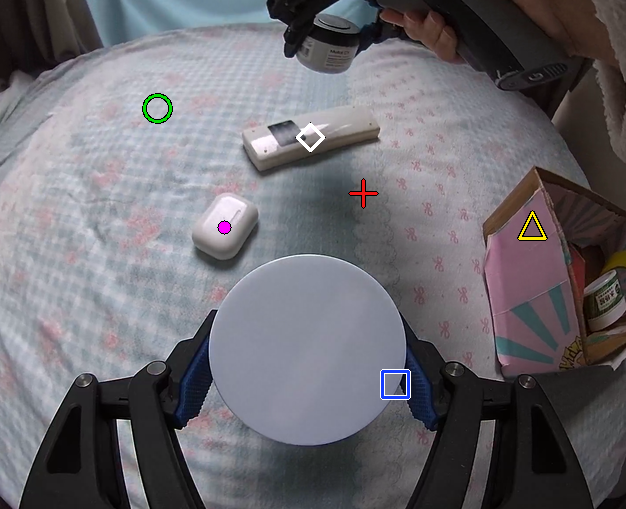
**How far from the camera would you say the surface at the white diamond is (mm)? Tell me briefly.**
266 millimetres from the camera.

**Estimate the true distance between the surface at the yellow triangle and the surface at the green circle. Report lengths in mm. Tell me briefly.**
Approximately 458 millimetres.

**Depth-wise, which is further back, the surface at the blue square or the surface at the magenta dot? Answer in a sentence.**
The surface at the magenta dot is more distant.

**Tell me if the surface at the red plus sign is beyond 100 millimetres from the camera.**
Yep.

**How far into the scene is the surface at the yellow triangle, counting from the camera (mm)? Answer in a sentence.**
The camera is 175 millimetres from the surface at the yellow triangle.

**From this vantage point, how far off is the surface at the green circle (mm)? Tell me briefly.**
Depth: 292 millimetres.

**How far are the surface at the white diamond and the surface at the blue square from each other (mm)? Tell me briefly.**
roughly 250 millimetres

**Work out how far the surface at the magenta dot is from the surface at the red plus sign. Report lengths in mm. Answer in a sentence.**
The distance is about 137 millimetres.

